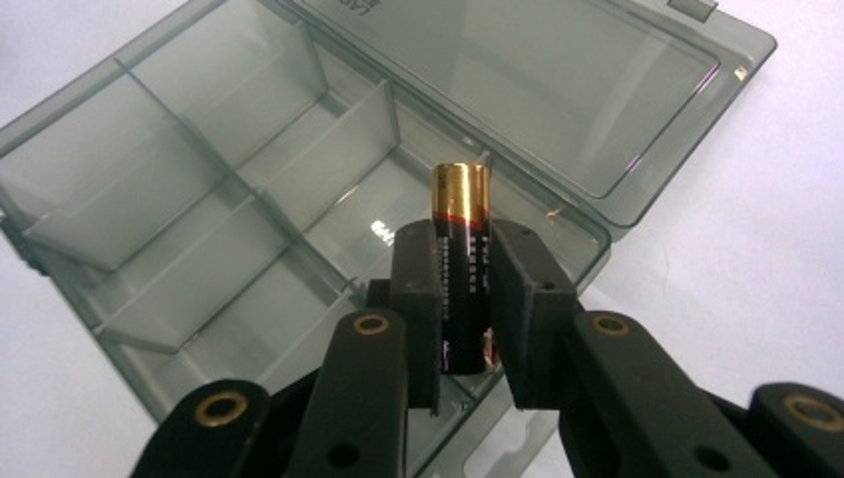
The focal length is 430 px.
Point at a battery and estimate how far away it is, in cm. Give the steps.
Location: (460, 269)
Endpoints: (460, 164), (460, 373)
Span in the image = 373 - 164 = 209 px
Physical span ~ 4.4 cm
Distance = focal length * physical span / span in the image = 430 * 4.4 / 209 = 9.1 cm
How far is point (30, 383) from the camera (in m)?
0.169
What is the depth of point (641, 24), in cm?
21.1
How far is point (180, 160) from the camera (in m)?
0.171
